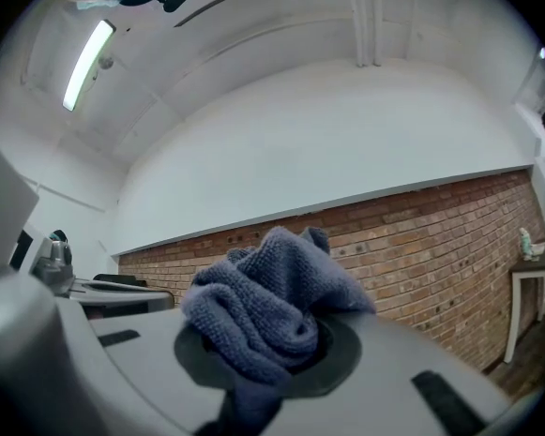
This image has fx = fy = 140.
camera range to the cloth near (270, 302): 61 mm
camera depth of the spot at pixel (276, 98): 1008 mm
the spot at pixel (230, 172) depth estimate: 879 mm
